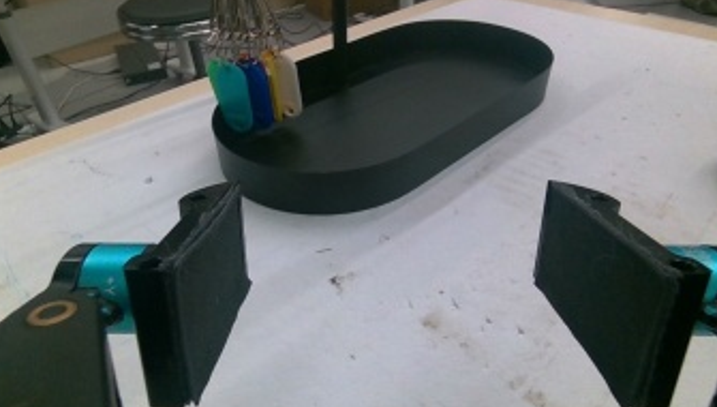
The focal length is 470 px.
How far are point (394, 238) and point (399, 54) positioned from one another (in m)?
0.251

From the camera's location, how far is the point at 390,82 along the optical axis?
0.409 m

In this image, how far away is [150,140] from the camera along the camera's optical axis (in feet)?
1.131

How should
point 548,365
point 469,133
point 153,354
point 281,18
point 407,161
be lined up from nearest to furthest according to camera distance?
point 153,354 < point 548,365 < point 407,161 < point 469,133 < point 281,18

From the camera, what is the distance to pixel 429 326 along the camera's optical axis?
20.7cm

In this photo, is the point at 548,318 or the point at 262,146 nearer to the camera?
the point at 548,318

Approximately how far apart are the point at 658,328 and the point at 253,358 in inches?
6.37

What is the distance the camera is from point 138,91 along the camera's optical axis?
189.2 cm

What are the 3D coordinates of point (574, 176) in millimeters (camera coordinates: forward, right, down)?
(295, 137, -17)

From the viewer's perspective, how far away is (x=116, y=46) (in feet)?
7.105

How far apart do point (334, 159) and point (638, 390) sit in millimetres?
254

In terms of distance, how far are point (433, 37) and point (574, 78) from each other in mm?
134

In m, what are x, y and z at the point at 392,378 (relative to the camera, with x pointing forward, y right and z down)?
(0.189, 0.014, 0.071)

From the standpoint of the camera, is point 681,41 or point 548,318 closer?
point 548,318

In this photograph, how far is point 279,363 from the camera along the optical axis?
0.195 meters

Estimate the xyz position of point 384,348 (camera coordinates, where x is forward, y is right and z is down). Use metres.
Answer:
(0.199, 0.011, 0.062)

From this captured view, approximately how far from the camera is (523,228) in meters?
0.258

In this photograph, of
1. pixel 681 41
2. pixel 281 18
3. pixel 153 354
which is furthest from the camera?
pixel 281 18

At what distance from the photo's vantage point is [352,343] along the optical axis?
0.661 ft

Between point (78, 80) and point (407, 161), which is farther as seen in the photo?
point (78, 80)

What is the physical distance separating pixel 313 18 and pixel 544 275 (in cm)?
269.3

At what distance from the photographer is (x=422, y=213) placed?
0.270 m
